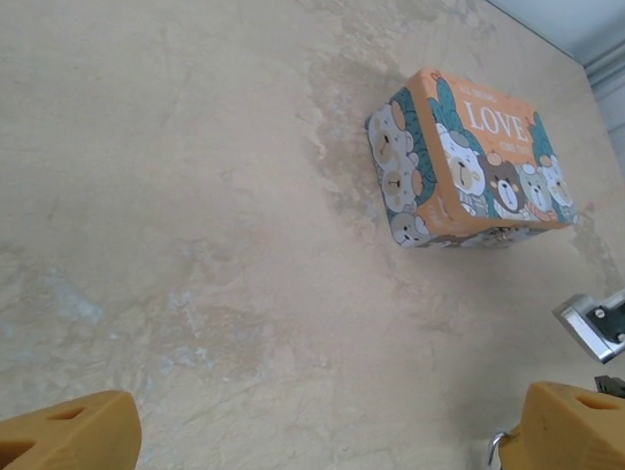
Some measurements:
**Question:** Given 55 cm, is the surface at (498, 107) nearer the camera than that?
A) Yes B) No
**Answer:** A)

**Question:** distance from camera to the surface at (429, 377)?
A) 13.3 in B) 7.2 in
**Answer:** A)

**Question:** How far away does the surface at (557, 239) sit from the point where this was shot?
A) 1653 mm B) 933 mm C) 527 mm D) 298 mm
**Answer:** C)

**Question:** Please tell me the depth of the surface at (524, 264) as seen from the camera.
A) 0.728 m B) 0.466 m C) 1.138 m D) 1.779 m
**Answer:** B)

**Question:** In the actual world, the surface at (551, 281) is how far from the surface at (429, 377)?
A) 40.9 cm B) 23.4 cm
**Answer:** B)

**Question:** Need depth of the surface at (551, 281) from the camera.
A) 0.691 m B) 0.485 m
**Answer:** B)

